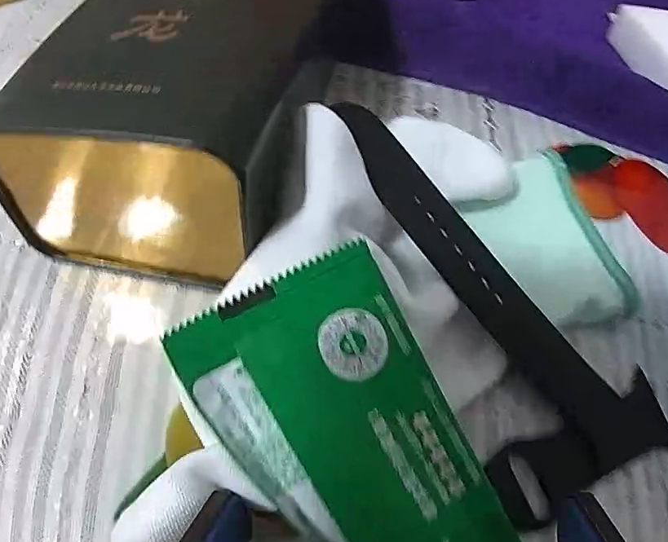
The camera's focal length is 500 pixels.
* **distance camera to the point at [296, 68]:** 4.8 inches
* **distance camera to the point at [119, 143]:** 3.8 inches
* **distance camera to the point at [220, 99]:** 4.0 inches
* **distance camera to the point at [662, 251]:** 6.9 inches
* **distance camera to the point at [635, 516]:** 4.7 inches
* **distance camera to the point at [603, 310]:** 6.0 inches
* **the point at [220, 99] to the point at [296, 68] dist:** 1.2 inches
